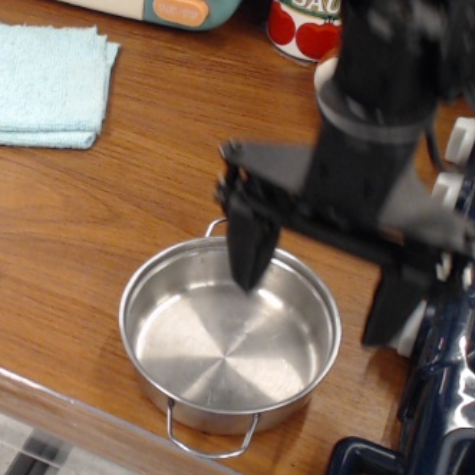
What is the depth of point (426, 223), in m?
0.315
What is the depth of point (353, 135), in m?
0.283
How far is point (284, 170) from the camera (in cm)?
33.3
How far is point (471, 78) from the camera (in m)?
0.275
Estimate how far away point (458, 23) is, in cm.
24.6
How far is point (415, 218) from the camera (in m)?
0.317
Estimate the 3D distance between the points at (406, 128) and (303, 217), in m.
0.069
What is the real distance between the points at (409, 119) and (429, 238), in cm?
4.9
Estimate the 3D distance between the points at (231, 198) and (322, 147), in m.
0.058
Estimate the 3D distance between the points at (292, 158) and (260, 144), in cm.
1.4
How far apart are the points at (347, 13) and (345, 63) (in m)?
0.017
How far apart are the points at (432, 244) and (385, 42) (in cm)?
8.4
